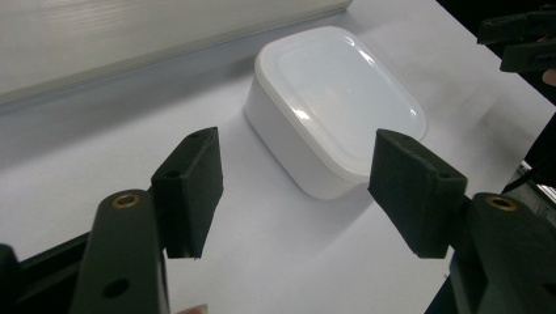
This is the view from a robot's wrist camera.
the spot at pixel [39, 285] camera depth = 59 millimetres.
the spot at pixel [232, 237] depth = 197 millimetres.
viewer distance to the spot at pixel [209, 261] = 185 millimetres.
